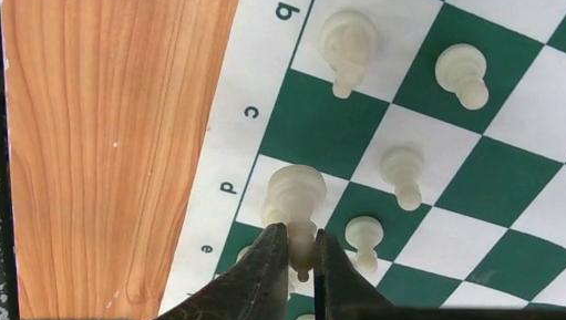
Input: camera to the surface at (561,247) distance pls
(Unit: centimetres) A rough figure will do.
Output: roughly 20 centimetres
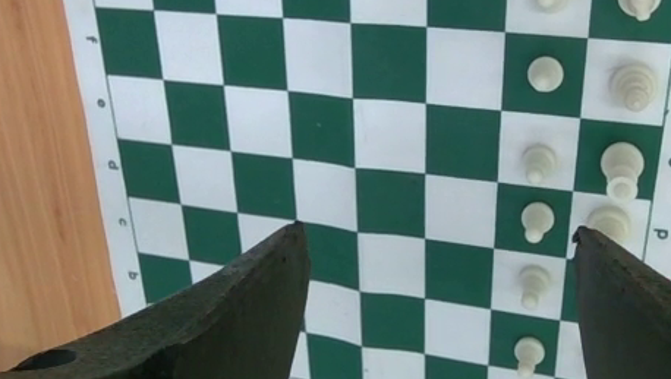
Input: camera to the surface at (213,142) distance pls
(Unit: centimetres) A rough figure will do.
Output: roughly 37 centimetres
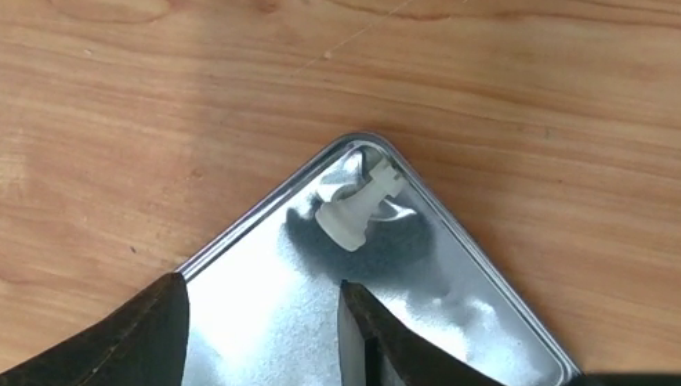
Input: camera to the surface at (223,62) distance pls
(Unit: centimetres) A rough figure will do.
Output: roughly 19 centimetres
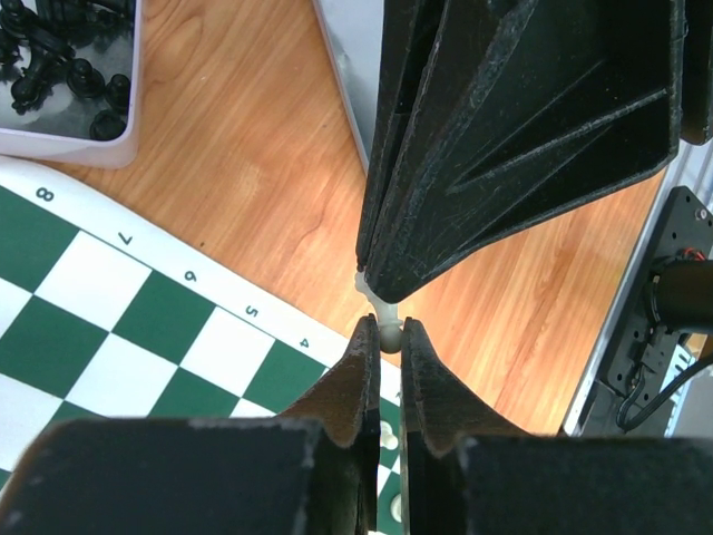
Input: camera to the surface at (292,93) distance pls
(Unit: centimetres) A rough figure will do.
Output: roughly 29 centimetres
